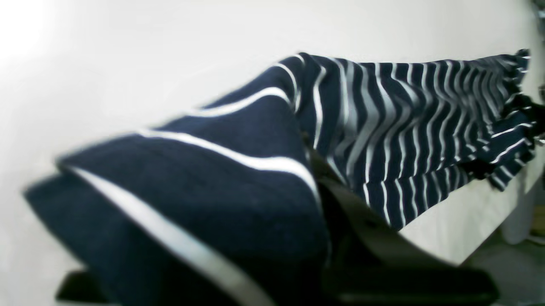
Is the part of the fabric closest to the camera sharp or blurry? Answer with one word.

Blurry

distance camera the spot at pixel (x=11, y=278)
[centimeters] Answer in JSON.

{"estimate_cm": 11.2}

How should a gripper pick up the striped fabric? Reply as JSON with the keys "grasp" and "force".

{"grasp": "pinch a raised fold or a loose edge", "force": "gentle but firm enough that the fabric does not slip"}

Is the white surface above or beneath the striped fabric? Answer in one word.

Beneath

